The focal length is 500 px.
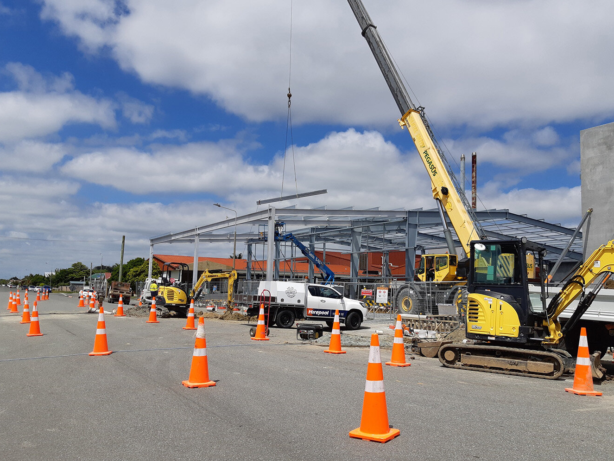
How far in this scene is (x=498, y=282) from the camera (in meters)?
10.1

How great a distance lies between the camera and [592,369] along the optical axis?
867 centimetres

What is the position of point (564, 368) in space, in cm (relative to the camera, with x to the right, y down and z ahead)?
(464, 249, 887)

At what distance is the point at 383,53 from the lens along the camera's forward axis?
65.0 feet

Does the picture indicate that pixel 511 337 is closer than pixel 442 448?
No

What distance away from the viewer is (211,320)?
23889mm

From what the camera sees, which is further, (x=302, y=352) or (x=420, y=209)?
(x=420, y=209)

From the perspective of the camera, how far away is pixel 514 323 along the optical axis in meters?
9.57

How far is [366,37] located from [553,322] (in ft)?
47.1

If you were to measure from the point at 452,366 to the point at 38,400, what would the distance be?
7.56 meters

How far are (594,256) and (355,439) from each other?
688 cm

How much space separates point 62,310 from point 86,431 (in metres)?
25.5

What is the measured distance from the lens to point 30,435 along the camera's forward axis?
16.8ft

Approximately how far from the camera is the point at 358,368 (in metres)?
9.70

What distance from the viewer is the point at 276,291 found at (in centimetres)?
1909

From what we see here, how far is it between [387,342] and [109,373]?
867 cm

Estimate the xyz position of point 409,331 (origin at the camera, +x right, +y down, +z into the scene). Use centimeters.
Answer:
(316, 310, 1524)

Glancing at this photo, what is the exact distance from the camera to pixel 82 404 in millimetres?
6365

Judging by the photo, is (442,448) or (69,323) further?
(69,323)

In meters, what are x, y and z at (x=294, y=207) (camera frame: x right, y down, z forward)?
(-0.76, -1.40, 30.54)

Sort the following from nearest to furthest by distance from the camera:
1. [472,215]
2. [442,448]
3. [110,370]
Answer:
[442,448] < [110,370] < [472,215]

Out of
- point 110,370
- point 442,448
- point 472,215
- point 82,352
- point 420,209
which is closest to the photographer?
point 442,448

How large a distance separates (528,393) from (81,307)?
3066cm
